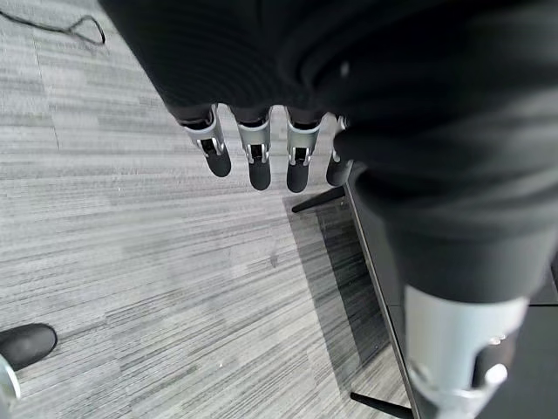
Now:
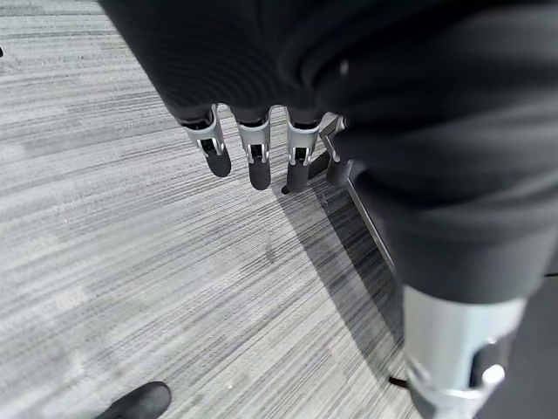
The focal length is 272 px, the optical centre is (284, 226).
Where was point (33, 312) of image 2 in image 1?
[77, 259]
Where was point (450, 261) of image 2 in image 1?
on the gripper
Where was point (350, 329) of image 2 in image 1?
[326, 341]
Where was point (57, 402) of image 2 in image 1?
[78, 343]
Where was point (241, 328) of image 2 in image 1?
[239, 316]
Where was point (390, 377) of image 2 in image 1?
[352, 392]
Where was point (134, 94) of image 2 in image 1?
hidden
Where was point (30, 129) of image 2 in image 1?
[108, 108]
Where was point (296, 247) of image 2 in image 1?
[295, 259]
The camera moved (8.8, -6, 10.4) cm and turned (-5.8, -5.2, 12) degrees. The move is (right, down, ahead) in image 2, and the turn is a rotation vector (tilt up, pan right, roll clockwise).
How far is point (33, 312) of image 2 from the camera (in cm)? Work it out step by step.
Same point in image 1: (77, 259)
Lens distortion: small
With the camera's turn undone = (77, 259) rotated by (5.8, 5.2, -12) degrees = (123, 267)
Parallax in x = 123 − 33 = 90 px
Pixels from centre = 123 − 284 = -161 px
Depth = (focal length × move right − pixels from centre × move ahead) / parallax = (272 × 8.8 − (-161) × 10.4) / 90 = (2393.6 − (-1674.4)) / 90 = 4068 / 90 = 45.2 cm
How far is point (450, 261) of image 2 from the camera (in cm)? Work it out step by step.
Same point in image 1: it moves with the camera, so can't triangulate
Depth by eye ≈ 6.9 cm
